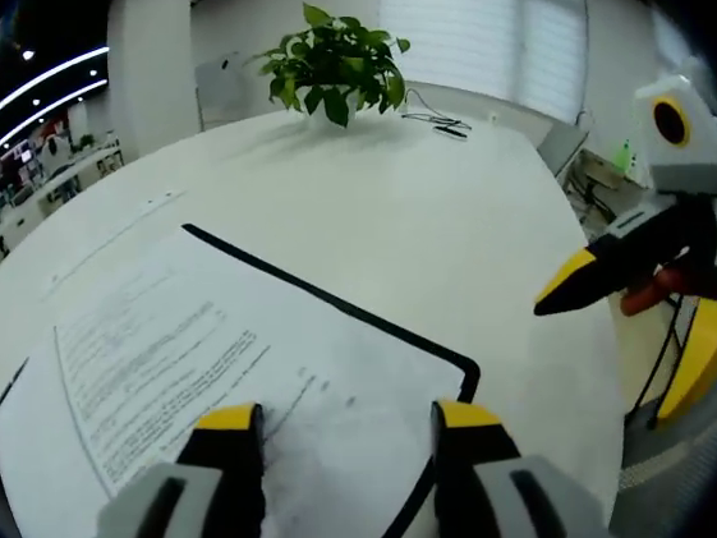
Operator: Who is nearer to the camera, the printed page located at 164,358 or point 191,97?
Robot: printed page located at 164,358
Operator: Depth of point 244,431 from the viewer in cm?
Robot: 7.5
Operator: Could you estimate how far point 472,361 is from the camera in cm?
Robot: 14.9
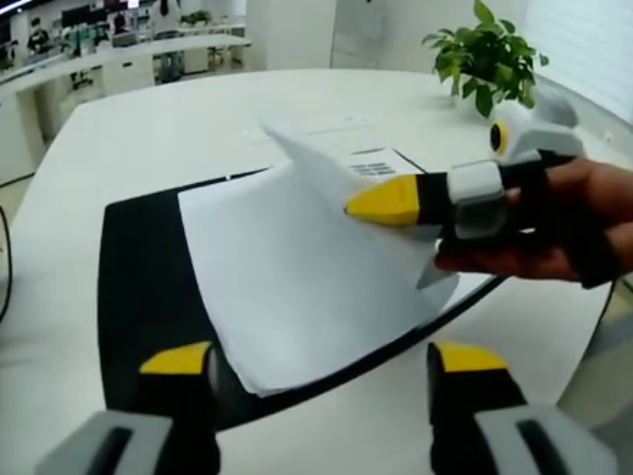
Operator: Who is nearer to the camera, point 548,261 or the potted plant located at 485,49?
Robot: point 548,261
Operator: Depth of point 403,373 from the viewer in cm?
Robot: 22.4
Operator: Could you estimate how far point 556,272 is from the camera in cm?
Robot: 15.3
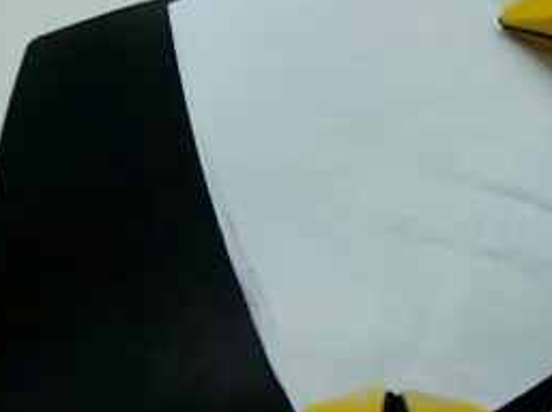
Operator: Who is nearer to the camera, the blank page located at 430,166 or point 155,35?
Robot: blank page located at 430,166
Operator: Depth of the black cover located at 106,340 from the viewer in cm?
Robot: 14.3
Operator: Could you estimate how far point 428,204 is from the camera in cm?
Robot: 15.9
